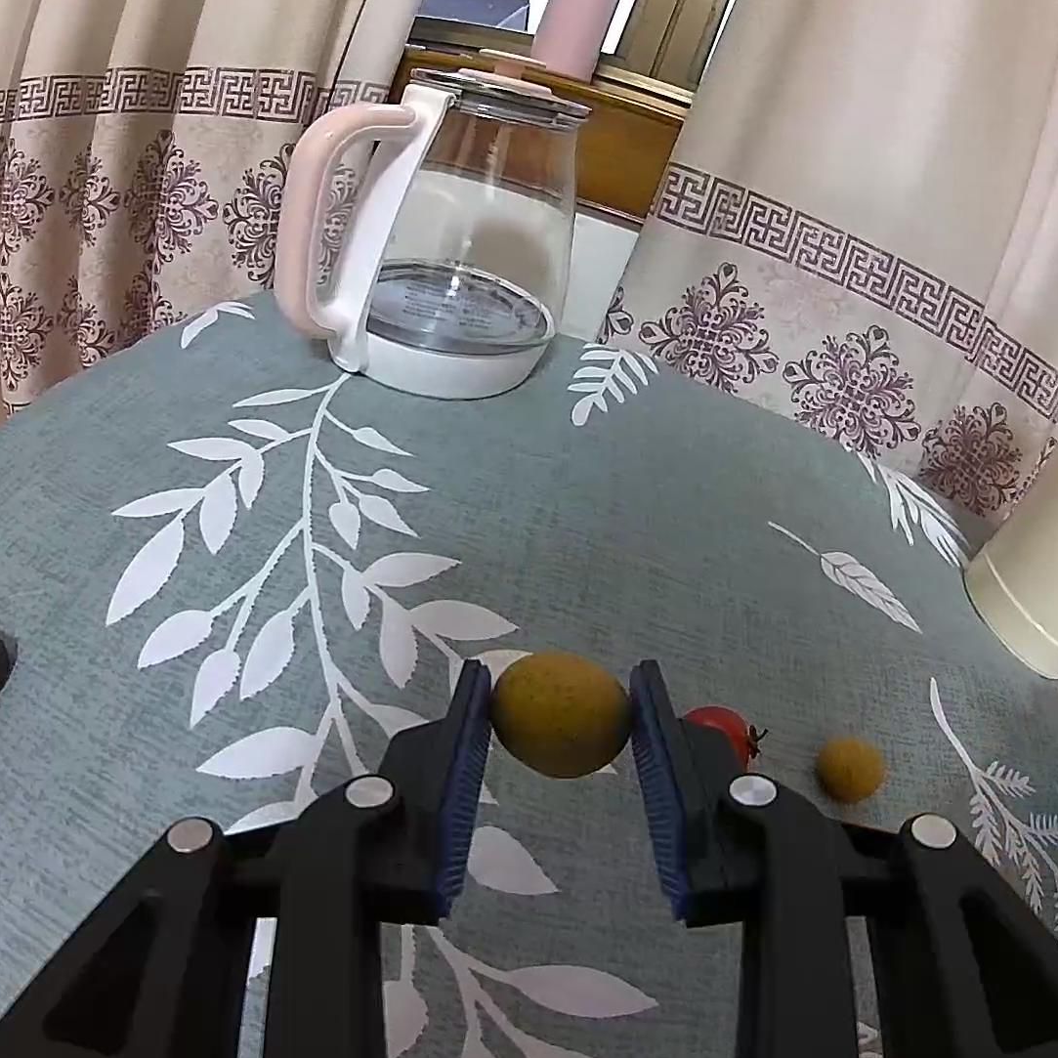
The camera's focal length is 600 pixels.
Width across the yellow-green round fruit at (559, 711), please. Just about 2.8cm.
Which lies at a shorter distance from the camera: the yellow-green round fruit at (559, 711) or the small yellow fruit at (852, 769)? The closer one is the yellow-green round fruit.
